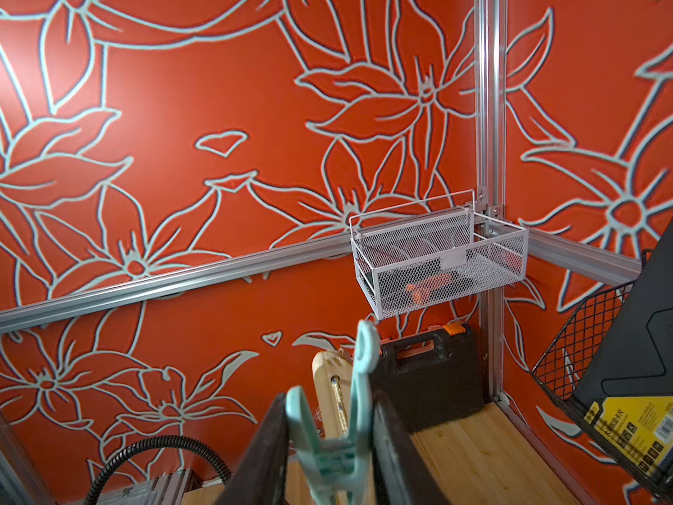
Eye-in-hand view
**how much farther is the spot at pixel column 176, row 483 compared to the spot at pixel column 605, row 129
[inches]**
Close to 10.6 inches.

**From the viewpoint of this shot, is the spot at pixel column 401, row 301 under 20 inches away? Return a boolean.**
True

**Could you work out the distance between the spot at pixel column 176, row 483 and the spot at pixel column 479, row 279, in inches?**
Around 29.1 inches.

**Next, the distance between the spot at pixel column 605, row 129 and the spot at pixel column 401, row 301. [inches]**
It's about 12.8 inches.

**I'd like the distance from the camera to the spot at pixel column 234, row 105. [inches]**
Looks like 18.1 inches.

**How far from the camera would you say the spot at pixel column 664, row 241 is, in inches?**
Estimated at 10.6 inches.

